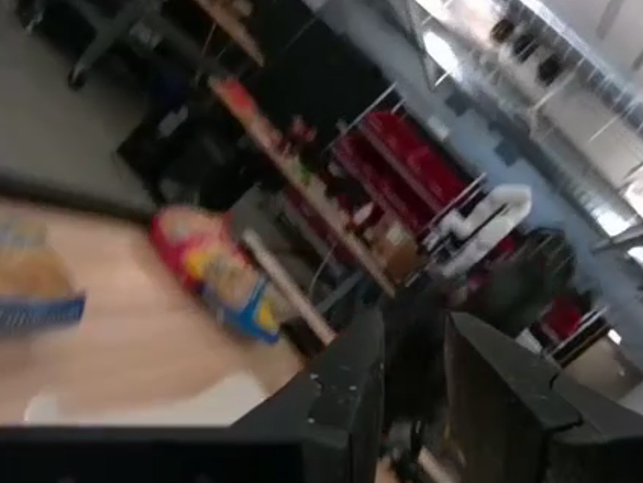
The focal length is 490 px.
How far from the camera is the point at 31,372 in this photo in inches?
13.74

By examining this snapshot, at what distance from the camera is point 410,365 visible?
45.9 cm

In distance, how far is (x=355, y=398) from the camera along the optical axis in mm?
66

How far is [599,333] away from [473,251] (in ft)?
5.706

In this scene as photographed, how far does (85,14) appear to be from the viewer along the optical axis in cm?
378.2

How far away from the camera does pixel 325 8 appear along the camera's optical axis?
436.7 centimetres

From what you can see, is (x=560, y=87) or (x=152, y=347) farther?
(x=560, y=87)

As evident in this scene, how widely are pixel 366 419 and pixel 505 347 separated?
2.8cm

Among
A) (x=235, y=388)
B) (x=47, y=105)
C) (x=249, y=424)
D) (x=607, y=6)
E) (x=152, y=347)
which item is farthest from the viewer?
(x=47, y=105)

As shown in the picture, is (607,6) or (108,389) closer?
(108,389)

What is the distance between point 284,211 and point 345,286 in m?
0.986

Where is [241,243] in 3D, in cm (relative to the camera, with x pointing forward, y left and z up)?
(85.0, 13.2, -0.4)

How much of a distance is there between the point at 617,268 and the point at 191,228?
158.59 inches

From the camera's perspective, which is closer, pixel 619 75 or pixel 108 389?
pixel 108 389

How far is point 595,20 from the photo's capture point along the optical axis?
285.9 centimetres

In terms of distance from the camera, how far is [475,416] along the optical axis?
0.081m

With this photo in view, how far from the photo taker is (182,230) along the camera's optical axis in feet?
2.118

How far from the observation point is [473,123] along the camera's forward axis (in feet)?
13.827

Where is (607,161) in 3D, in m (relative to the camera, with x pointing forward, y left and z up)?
(3.355, -2.072, 0.580)

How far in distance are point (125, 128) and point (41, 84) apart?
679mm

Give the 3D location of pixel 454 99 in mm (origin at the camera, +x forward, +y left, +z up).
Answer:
(4270, -1182, 1258)

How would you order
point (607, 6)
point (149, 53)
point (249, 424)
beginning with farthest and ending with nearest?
point (149, 53)
point (607, 6)
point (249, 424)

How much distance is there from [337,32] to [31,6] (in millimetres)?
2310
